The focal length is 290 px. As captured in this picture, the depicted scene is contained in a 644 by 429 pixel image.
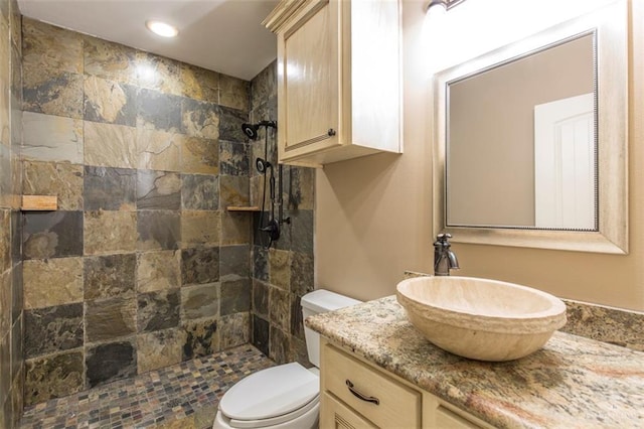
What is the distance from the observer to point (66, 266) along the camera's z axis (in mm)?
1906

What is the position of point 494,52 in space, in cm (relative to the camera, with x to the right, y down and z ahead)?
(62, -58, 106)

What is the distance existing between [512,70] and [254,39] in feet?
5.56

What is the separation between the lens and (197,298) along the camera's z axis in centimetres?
240

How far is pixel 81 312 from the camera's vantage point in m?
1.95

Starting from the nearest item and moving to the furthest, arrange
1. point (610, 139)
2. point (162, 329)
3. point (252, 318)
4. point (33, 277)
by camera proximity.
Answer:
1. point (610, 139)
2. point (33, 277)
3. point (162, 329)
4. point (252, 318)

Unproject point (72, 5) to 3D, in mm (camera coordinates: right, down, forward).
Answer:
(-1452, -1218, 1715)

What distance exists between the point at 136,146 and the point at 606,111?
8.28ft

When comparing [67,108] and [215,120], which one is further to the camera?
[215,120]

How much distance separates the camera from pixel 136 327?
2135mm

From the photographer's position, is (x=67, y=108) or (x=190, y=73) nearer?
(x=67, y=108)

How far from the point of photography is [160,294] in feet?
7.32

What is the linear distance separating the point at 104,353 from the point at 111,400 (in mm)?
310

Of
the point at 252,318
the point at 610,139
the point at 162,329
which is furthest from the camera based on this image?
the point at 252,318

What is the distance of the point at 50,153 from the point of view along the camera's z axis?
1.86 m

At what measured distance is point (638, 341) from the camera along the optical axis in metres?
0.75

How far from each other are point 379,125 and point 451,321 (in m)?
0.89

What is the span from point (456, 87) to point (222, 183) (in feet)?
6.43

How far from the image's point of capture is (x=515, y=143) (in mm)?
1019

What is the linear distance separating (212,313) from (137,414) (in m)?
0.83

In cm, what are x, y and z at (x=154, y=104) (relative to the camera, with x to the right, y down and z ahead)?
(-126, -83, 221)

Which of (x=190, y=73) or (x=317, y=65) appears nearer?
(x=317, y=65)

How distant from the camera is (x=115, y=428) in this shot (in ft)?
5.36
